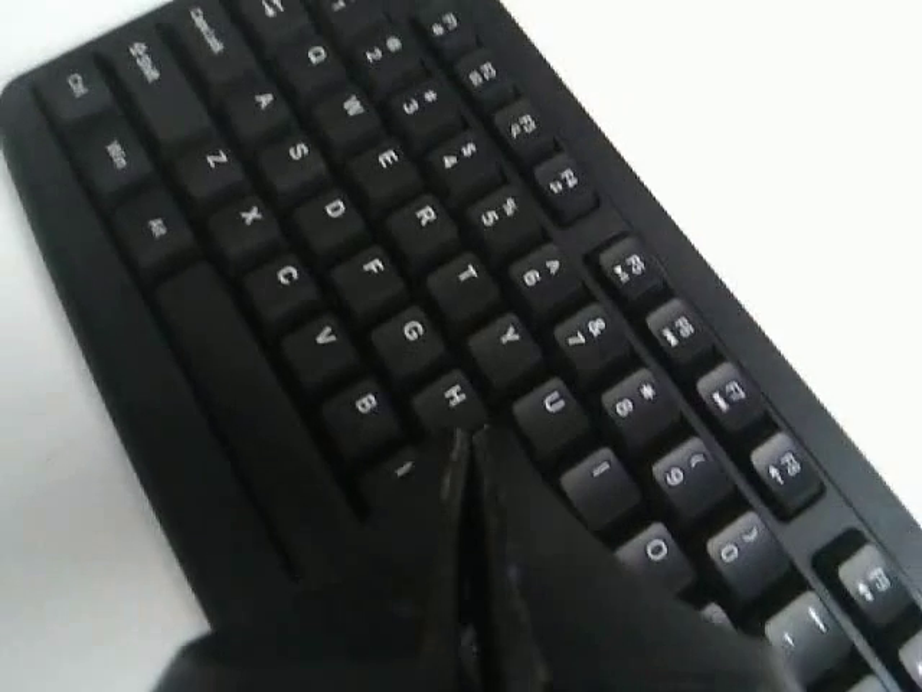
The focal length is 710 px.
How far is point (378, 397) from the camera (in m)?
0.165
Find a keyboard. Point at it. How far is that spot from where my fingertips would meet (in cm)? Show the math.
Where the fingertips would meet: pixel (469, 517), depth ≈ 12.0 cm
Keyboard: pixel (340, 231), depth ≈ 17.9 cm
Ahead = object depth − fingertip depth = 17.9 − 12.0 = 5.9 cm
Right of the fingertips ≈ -3.2 cm
Down from the fingertips ≈ -5.5 cm
Total distance = √(ahead² + right² + down²) = √(5.9² + (-3.2)² + (-5.5)²) = 8.7 cm
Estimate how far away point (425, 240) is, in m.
0.178
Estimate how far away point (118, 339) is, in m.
0.174
